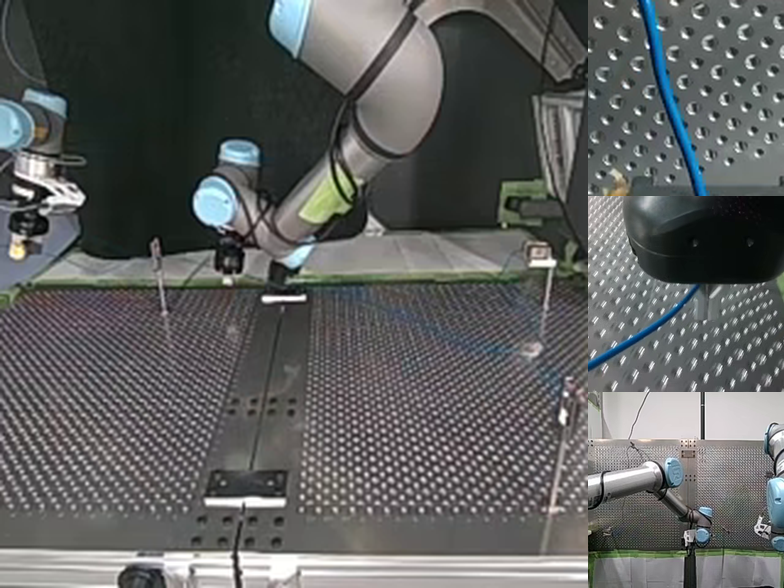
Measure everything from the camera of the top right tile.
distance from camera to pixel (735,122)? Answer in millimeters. Estimated at 338 millimeters.
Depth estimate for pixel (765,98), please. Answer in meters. Close to 0.325 meters.
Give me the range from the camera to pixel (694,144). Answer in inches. Roughly 13.4 inches.
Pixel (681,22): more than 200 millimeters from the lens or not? Yes
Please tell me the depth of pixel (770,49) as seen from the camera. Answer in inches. About 12.0 inches from the camera.
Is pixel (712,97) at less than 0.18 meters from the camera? No
